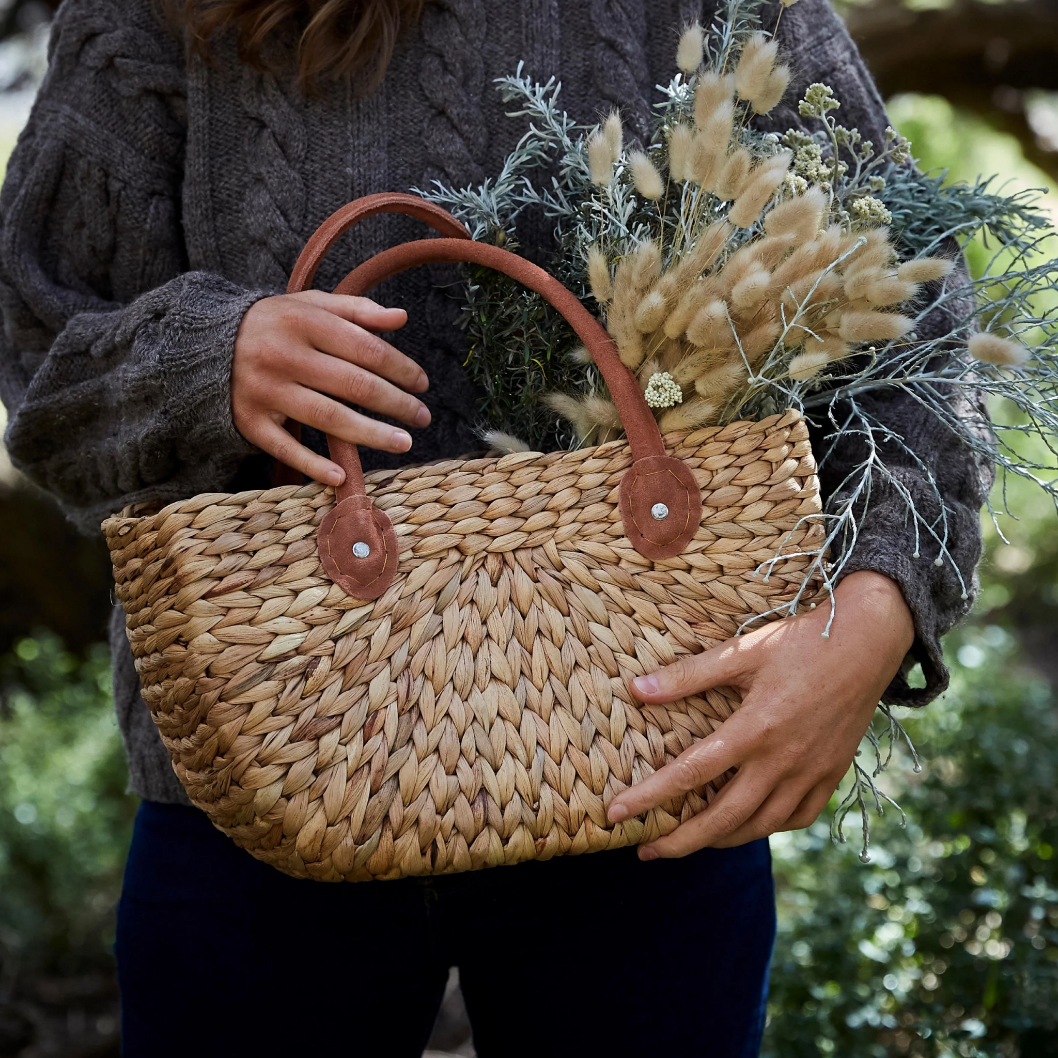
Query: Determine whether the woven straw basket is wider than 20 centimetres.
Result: yes
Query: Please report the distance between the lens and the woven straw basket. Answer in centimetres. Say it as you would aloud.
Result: seventy-four centimetres
